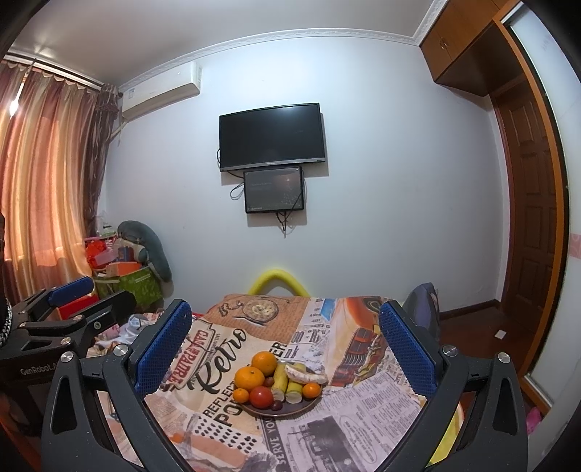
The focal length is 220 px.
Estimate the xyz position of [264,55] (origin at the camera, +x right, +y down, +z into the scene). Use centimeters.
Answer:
(-16.3, -151.7, 137.1)

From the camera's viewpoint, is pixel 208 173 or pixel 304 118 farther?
pixel 208 173

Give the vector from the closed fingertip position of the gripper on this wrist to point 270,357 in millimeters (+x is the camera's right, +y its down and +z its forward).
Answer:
(-34, 241, 356)

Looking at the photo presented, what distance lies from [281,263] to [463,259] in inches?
58.85

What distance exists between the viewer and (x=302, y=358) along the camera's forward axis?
544mm

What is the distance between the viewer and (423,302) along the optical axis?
1283mm

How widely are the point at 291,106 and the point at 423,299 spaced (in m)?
1.62

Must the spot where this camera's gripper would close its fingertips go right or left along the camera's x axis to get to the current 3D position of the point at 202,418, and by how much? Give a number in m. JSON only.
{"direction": "left", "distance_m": 0.164}

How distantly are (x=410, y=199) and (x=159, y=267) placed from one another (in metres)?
1.96

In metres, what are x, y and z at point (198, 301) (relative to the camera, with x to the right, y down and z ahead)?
(-0.702, 0.496, 1.697)

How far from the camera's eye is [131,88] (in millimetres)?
1405

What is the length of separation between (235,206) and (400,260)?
1.26m

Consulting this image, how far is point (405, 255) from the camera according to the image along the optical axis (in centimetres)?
146.3

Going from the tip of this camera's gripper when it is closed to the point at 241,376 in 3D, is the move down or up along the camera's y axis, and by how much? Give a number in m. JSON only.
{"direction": "down", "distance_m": 0.254}

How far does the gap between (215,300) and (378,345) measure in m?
1.39

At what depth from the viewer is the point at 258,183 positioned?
1.45 metres

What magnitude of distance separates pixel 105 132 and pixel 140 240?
119.9 centimetres

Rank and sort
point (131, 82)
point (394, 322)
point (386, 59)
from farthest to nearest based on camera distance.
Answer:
1. point (131, 82)
2. point (386, 59)
3. point (394, 322)

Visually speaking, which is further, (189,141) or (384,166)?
(189,141)

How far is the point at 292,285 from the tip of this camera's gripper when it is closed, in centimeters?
145.9

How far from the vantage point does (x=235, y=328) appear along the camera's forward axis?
682 mm

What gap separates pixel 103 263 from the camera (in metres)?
1.29

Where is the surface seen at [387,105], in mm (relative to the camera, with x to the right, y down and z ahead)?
(774, -1018, 1332)

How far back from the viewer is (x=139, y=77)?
1440mm

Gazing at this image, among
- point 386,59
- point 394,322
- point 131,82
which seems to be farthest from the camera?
point 131,82

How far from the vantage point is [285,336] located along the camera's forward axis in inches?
26.05

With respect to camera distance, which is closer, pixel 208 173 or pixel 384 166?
pixel 384 166
